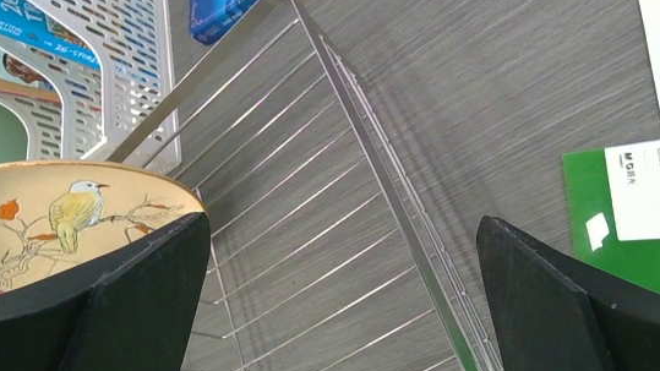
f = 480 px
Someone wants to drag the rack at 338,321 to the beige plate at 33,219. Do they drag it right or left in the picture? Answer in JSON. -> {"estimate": "left"}
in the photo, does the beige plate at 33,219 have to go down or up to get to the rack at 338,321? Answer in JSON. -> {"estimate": "down"}
